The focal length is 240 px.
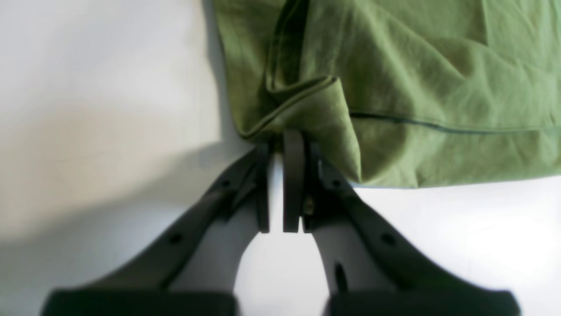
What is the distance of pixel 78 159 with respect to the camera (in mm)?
107

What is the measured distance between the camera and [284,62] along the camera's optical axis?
0.13 meters

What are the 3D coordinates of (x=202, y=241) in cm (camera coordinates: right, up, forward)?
(-2.1, -2.1, 6.1)

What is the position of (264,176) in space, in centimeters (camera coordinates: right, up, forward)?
(-0.8, -0.6, 8.7)

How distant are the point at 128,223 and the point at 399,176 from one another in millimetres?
140

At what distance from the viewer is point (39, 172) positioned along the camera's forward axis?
10.3cm

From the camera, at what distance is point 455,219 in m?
0.16

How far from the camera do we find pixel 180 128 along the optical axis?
0.12 m

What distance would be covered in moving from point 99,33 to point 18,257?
0.11 m

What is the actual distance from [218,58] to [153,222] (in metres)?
0.09

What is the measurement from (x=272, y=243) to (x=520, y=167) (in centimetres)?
18.6

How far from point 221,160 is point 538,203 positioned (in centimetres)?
23.7

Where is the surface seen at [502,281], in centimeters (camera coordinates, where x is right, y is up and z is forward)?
(15.4, -8.6, 16.6)

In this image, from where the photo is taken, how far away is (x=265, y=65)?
0.13 meters

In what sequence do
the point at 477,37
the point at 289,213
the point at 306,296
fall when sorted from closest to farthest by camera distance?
the point at 289,213 → the point at 306,296 → the point at 477,37

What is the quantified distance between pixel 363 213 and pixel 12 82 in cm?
15.5

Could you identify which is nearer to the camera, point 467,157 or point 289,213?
point 289,213

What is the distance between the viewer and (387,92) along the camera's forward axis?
121mm

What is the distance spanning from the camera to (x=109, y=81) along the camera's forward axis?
4.36 inches

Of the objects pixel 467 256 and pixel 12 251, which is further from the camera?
pixel 467 256

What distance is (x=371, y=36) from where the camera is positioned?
0.11 metres

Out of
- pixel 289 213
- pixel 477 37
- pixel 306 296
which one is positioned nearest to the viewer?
pixel 289 213

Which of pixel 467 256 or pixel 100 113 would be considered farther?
pixel 467 256
